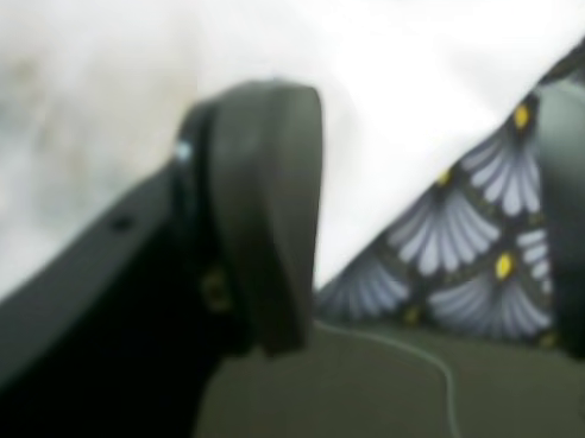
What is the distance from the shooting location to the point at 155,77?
15.9 centimetres

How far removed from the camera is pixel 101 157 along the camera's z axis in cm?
15.9

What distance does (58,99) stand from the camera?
0.158m

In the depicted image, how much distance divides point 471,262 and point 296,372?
771 mm

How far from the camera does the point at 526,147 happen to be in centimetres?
16.4

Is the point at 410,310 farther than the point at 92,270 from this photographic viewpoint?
Yes

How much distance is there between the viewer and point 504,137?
0.539ft

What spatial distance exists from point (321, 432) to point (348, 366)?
0.098m

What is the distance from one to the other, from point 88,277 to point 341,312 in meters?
0.100

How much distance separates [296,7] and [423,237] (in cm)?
6.6

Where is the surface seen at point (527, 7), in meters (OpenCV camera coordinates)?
(0.059, -0.054, 0.155)

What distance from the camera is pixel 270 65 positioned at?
16.0cm

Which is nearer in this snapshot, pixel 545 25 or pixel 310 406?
pixel 545 25

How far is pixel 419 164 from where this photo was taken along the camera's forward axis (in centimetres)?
16.0

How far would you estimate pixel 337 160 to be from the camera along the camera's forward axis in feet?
0.527

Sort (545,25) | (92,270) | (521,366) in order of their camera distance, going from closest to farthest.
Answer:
1. (92,270)
2. (545,25)
3. (521,366)

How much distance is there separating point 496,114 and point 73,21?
10.1 centimetres

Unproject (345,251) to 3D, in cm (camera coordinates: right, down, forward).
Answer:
(1.4, 0.8, 16.2)

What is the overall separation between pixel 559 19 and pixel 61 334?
13.7 centimetres

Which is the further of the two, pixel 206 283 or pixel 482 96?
pixel 482 96

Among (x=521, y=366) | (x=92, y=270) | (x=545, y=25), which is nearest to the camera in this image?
(x=92, y=270)

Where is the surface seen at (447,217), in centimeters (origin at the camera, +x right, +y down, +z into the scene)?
(4.0, 0.0, 16.5)

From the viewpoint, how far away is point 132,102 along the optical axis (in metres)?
0.159
